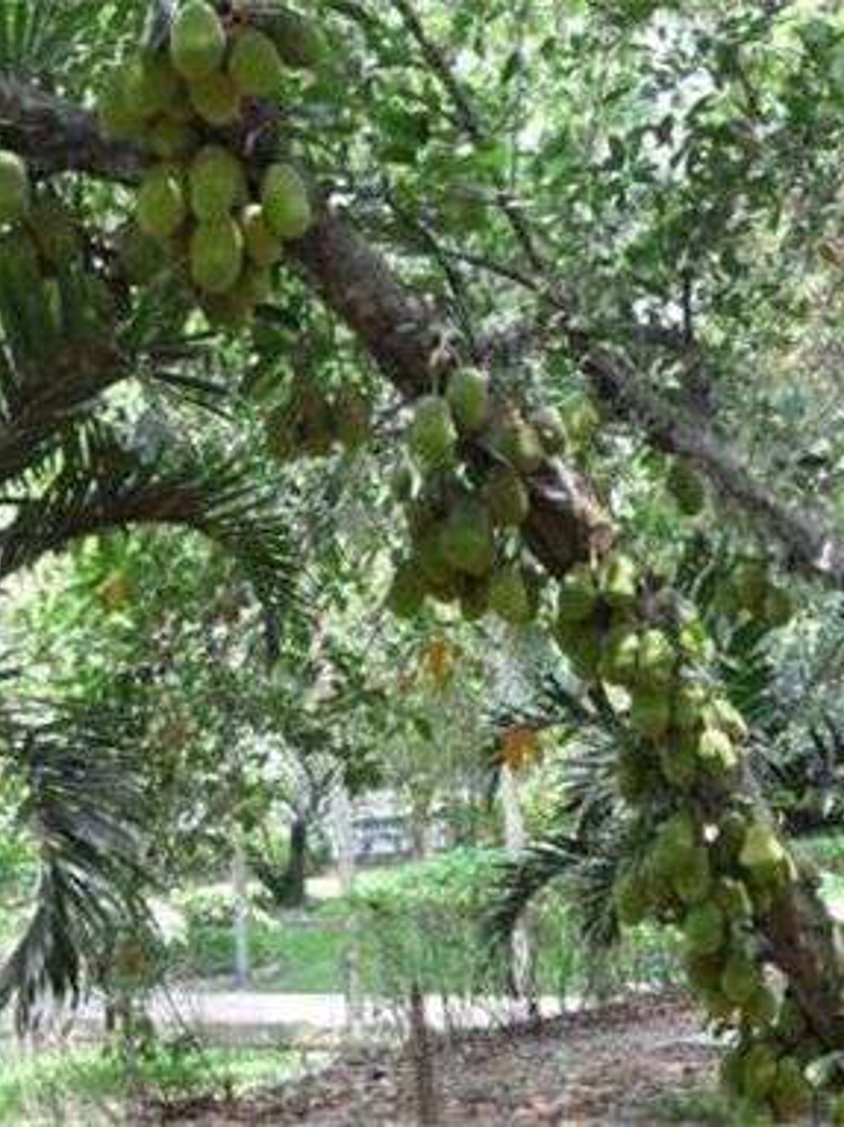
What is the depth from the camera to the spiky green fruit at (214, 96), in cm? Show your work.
Edge pixels: (188, 99), (242, 99)
Real size parallel to the image plane: about 6.3 cm
Apparent size = 242 - 188 = 54 px
Focal length: about 1850 px
Depth = focal length * real size / apparent size = 1850 * 6.3 / 54 = 215.8 cm
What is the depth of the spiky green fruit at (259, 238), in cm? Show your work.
Edge pixels: (244, 208), (276, 263)
Real size parallel to the image plane: about 7.7 cm
Apparent size = sqrt((276 - 244)^2 + (263 - 208)^2) = 64 px
Depth = focal length * real size / apparent size = 1850 * 7.7 / 64 = 222.6 cm
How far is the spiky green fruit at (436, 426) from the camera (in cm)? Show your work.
Edge pixels: (433, 396), (433, 466)
Real size parallel to the image plane: about 9.2 cm
Apparent size = 466 - 396 = 70 px
Depth = focal length * real size / apparent size = 1850 * 9.2 / 70 = 243.1 cm
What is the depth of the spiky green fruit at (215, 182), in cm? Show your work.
Edge pixels: (210, 144), (210, 220)
Real size parallel to the image plane: about 9.1 cm
Apparent size = 220 - 144 = 76 px
Depth = focal length * real size / apparent size = 1850 * 9.1 / 76 = 221.5 cm
